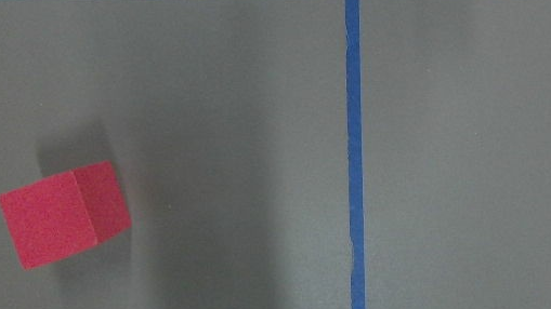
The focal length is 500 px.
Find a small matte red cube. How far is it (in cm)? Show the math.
Pixel: (73, 210)
Edge pixels: (53, 176), (79, 251)
Span in pixels = sqrt((79 - 53)**2 + (251 - 176)**2) = 79 px
Physical span ~ 4.9 cm
Depth = focal length * physical span / span in pixels = 500 * 4.9 / 79 = 31.0 cm
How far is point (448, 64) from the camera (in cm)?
35.9
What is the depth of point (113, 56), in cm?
35.6
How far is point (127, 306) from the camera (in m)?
0.362
